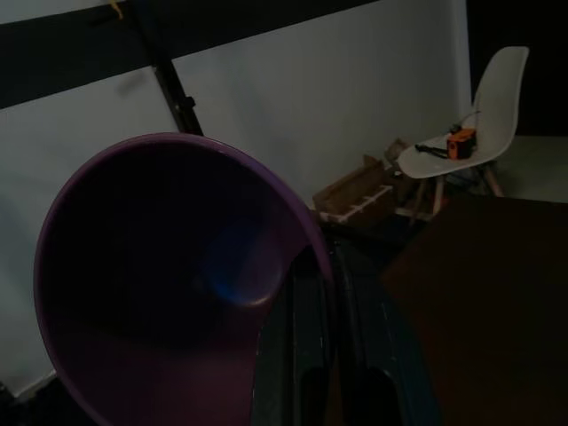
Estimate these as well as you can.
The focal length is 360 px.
**How far is the spot at column 216, row 300 from me, looking through this camera? [cm]**
14.7 cm.

**Is the spot at column 127, row 242 nearer to the point the photo was taken from than the spot at column 185, row 101?**
Yes.

**Is the spot at column 407, row 357 nearer to the point the photo was taken from than the spot at column 76, row 325?**
Yes.

**how far away is the spot at column 129, row 225 from the camera in this shot
[cm]**
11.9 cm.

**What depth does the camera see the spot at column 197, row 308 at? [cm]**
14.3 cm.

